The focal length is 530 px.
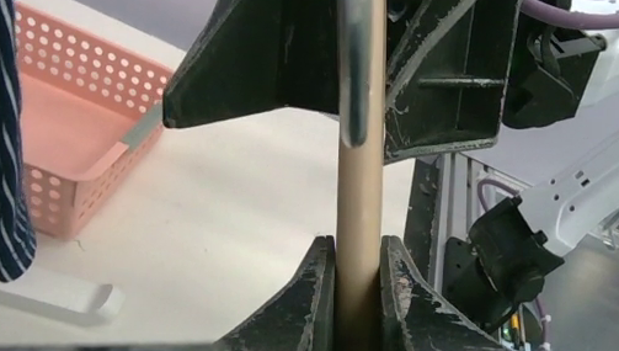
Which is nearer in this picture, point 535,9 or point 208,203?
point 535,9

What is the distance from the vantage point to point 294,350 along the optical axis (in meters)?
0.074

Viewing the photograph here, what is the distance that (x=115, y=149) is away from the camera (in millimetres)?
477

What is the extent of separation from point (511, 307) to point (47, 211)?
0.460 meters

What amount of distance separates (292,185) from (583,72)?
40.1cm

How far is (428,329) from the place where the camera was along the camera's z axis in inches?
3.20

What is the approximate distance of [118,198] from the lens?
0.556m

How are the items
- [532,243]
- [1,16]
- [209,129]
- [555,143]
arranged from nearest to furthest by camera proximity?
[1,16] → [532,243] → [209,129] → [555,143]

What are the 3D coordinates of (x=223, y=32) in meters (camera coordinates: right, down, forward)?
(-0.030, -0.051, 0.194)

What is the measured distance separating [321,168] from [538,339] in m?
0.339

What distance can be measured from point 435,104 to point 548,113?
6.66 inches

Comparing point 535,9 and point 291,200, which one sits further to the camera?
point 291,200

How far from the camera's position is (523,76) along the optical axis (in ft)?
0.960

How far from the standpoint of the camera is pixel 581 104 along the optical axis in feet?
1.129

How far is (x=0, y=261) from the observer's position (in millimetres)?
223

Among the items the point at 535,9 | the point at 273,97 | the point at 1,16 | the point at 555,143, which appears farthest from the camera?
the point at 555,143

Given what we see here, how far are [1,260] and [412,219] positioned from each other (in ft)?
1.786

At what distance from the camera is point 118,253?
1.675ft

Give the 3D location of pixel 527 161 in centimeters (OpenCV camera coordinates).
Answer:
(35.0, -2.2, 82.3)

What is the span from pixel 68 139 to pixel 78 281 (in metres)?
0.189

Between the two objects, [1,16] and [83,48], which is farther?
[83,48]

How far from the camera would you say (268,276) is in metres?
0.547

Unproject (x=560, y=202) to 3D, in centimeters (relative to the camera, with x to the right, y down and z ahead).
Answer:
(23.8, 2.6, 48.2)
